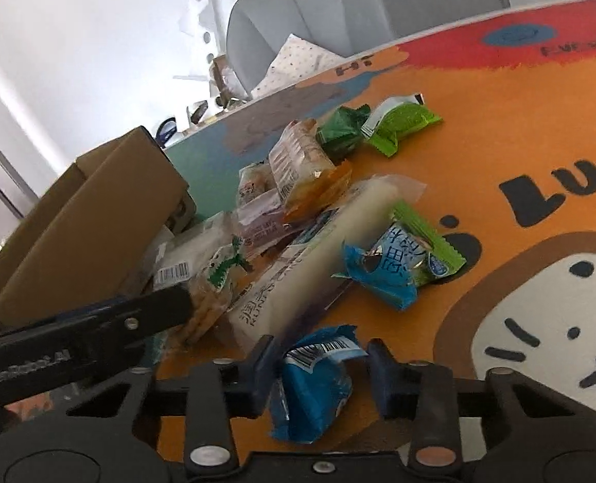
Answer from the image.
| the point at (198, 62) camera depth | 180 cm |
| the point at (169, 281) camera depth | 25 cm |
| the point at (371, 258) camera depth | 17 cm |
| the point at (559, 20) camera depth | 34 cm |
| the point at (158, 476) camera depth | 5 cm |
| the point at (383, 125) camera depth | 27 cm |
